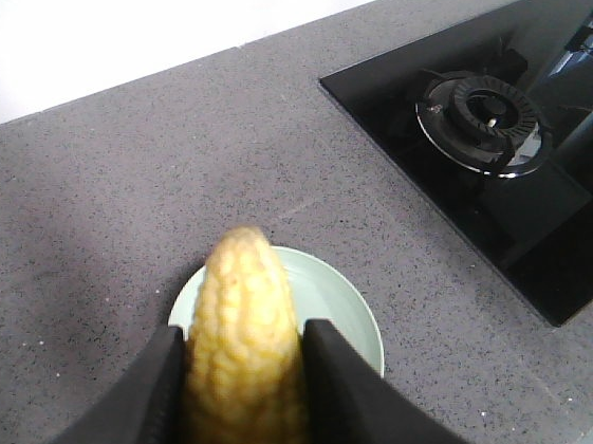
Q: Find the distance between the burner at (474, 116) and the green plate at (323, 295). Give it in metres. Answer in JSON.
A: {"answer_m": 0.316}
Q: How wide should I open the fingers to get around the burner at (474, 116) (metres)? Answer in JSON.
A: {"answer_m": 0.176}
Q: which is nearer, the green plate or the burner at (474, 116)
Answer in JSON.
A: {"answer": "green plate"}
